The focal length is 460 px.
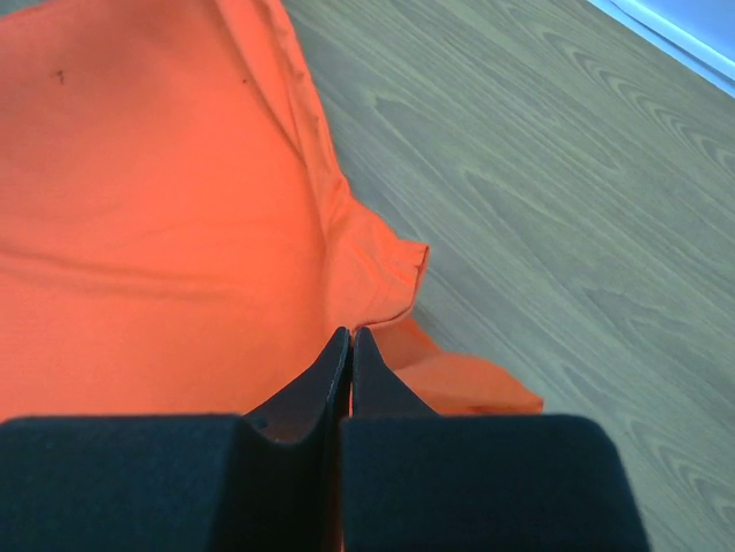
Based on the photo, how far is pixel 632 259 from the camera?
0.36m

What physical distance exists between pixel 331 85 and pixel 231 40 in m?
0.11

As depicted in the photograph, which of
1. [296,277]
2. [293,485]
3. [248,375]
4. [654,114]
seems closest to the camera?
[293,485]

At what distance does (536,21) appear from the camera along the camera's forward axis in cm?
44.1

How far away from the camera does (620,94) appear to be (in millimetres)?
411

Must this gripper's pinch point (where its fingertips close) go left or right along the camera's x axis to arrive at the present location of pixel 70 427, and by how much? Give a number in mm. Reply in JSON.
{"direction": "left", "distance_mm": 18}

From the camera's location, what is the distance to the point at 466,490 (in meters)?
0.03

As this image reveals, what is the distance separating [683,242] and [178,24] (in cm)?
49.8

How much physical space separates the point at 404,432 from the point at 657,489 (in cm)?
35.4

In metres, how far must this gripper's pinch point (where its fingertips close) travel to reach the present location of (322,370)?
0.04

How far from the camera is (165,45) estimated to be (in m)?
0.43

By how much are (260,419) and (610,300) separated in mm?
336

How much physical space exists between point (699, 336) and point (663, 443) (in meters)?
0.09

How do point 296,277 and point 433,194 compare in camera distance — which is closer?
point 296,277

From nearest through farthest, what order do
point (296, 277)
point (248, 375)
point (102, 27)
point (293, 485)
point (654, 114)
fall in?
point (293, 485), point (248, 375), point (296, 277), point (654, 114), point (102, 27)

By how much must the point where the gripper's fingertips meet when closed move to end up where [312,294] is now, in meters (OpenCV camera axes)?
(-0.038, -0.008, 0.196)

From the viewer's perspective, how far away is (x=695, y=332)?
1.105 ft

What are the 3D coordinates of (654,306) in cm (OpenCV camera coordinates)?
(21.7, 2.0, 34.4)

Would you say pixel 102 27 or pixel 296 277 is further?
pixel 102 27

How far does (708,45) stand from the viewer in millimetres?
430

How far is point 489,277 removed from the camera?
35.2cm

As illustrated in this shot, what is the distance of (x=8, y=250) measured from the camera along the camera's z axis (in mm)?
360

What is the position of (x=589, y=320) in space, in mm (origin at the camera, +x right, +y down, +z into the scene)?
(166, 31, 340)

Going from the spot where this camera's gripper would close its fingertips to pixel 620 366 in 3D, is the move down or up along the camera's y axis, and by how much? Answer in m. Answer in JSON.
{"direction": "down", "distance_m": 0.044}

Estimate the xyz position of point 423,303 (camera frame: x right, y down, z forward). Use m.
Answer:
(0.040, 0.018, 0.345)

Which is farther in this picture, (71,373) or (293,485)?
(71,373)

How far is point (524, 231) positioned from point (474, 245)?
0.140 ft
